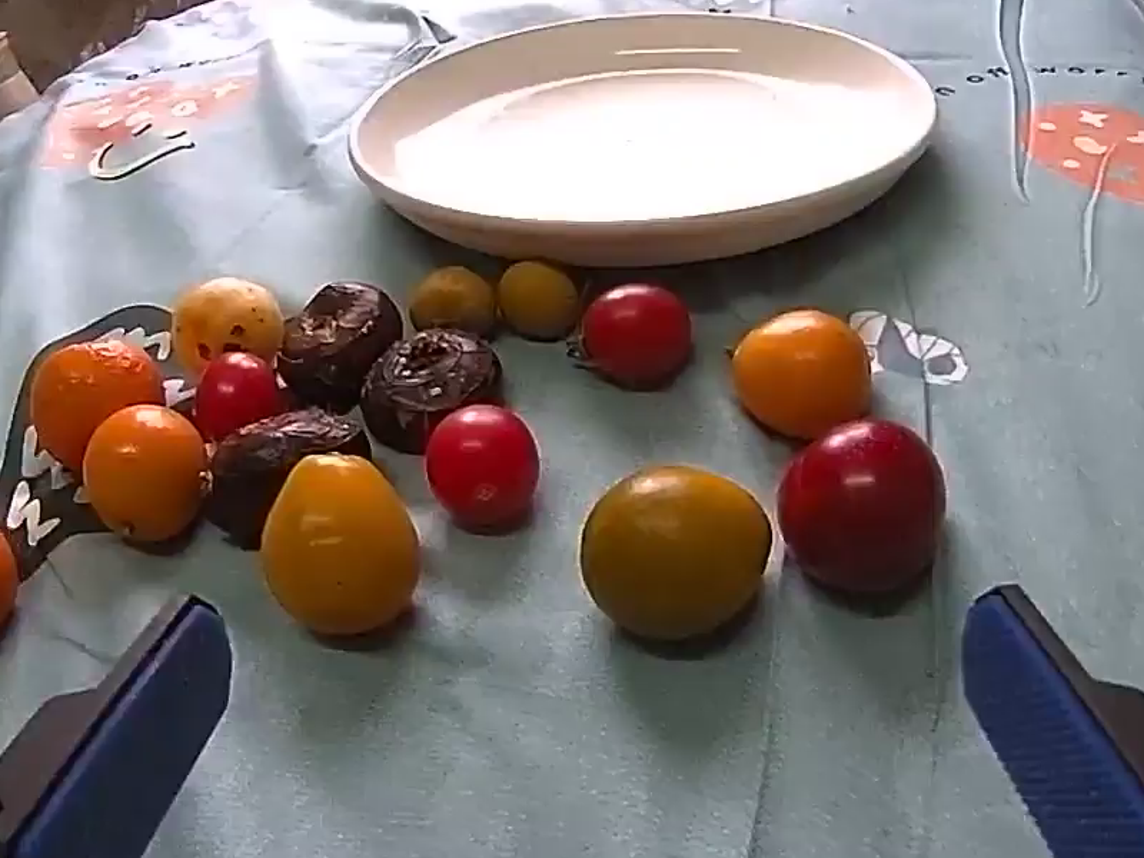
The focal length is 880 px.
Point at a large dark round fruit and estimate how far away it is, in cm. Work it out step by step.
Pixel: (863, 495)
Edges: (861, 421), (861, 594)
Span in the image = 594 - 421 = 173 px
Real span ≈ 3.9 cm
Depth = focal length · real span / span in the image = 880 · 3.9 / 173 = 19.8 cm
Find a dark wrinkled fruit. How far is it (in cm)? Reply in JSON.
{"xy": [434, 372], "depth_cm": 25.2}
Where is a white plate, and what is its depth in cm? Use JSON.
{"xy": [631, 139], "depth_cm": 39.8}
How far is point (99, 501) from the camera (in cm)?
21.6
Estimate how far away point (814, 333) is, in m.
0.230
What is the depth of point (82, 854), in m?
0.065
